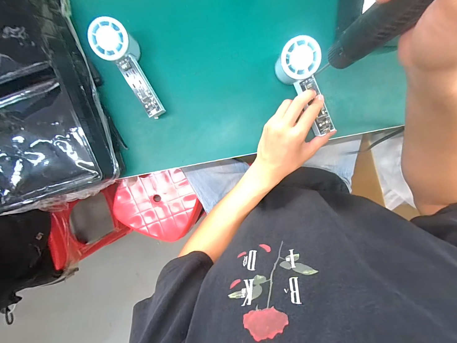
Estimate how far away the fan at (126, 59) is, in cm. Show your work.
Edge pixels: (90, 23), (165, 112)
Physical size ≈ 19.5 cm
Size in pixels = sqrt((165 - 90)^2 + (112 - 23)^2) = 116 px
Focal length ≈ 210 px
Depth = focal length * physical size / size in pixels = 210 * 19.5 / 116 = 35.3 cm
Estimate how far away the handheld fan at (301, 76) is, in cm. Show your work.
Edge pixels: (298, 35), (316, 136)
Physical size ≈ 16.2 cm
Size in pixels = sqrt((316 - 298)^2 + (136 - 35)^2) = 103 px
Depth = focal length * physical size / size in pixels = 210 * 16.2 / 103 = 33.0 cm
